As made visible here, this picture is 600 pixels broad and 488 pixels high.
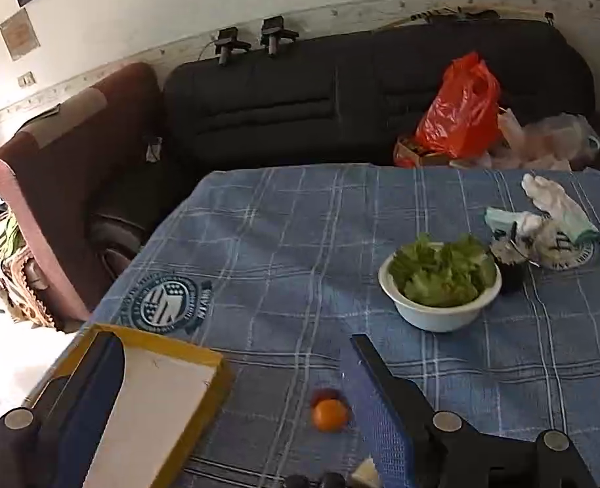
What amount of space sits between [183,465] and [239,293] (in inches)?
10.44

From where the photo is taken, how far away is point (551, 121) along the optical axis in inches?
44.64

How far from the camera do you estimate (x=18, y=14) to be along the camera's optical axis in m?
1.710

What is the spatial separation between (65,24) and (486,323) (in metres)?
2.392

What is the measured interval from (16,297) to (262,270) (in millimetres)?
1680

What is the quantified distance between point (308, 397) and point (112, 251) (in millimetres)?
1328

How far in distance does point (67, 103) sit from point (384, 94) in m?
1.267

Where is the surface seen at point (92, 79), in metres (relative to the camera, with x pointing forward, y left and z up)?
(1.954, 1.163, 0.958)

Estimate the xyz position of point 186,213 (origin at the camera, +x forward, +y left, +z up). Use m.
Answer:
(0.779, 0.224, 0.061)

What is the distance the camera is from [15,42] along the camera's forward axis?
1.848 metres

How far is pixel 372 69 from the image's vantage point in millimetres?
1417

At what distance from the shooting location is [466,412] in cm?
37.8

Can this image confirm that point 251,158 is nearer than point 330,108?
No

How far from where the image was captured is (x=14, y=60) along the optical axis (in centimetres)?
193.7

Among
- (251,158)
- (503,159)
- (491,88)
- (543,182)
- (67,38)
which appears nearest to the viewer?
(543,182)

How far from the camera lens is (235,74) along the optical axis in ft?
5.153

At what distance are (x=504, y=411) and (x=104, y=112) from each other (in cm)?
172.3

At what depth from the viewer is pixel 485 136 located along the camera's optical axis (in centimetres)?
101.5

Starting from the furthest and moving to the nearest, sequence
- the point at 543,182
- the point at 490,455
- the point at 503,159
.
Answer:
the point at 503,159
the point at 543,182
the point at 490,455

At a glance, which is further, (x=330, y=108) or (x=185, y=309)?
(x=330, y=108)

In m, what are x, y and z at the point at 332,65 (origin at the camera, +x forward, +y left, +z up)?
(1.462, -0.146, 0.688)

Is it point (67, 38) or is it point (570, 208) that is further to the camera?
point (67, 38)

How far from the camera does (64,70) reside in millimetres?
1946
